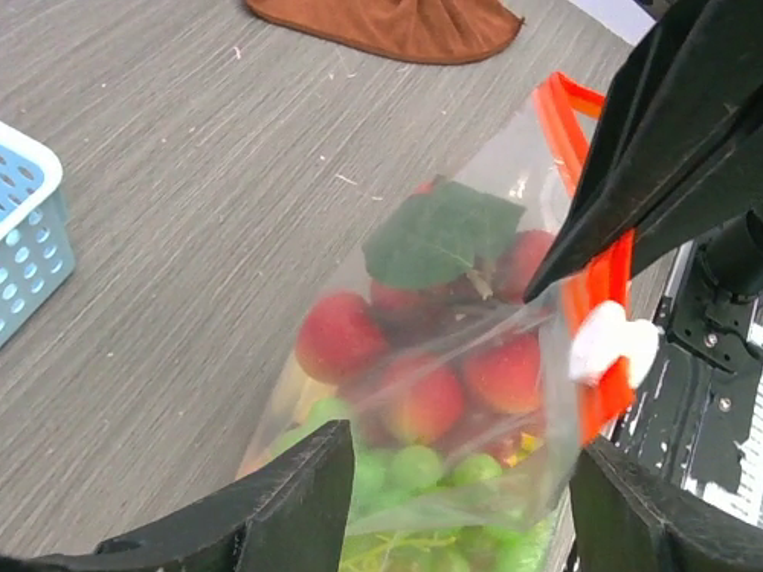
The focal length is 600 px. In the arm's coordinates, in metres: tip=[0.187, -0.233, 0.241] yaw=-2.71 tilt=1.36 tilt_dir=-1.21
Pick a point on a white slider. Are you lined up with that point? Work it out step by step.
White slider: at (608, 337)
Spot straight below the gripper: (340, 565)
Error right in the picture: about 0.008 m
Error up in the picture: about -0.002 m
Picture right, in the arm's axes = (cos(yaw), sin(yaw)) = (cos(-2.71), sin(-2.71)) = (-0.908, -0.418)
Picture up, in the arm's axes = (-sin(yaw), cos(yaw)) = (0.418, -0.908)
Move = error right * picture right + error up * picture up = 0.008 * (-0.908, -0.418) + (-0.002) * (0.418, -0.908) = (-0.008, -0.002) m
Target = tip + move = (0.187, -0.233) + (-0.008, -0.002) = (0.179, -0.235) m
Distance to move = sqrt((-0.008)^2 + (-0.002)^2) = 0.008 m
Lined up (within 0.02 m)? 0.008 < 0.02, so yes
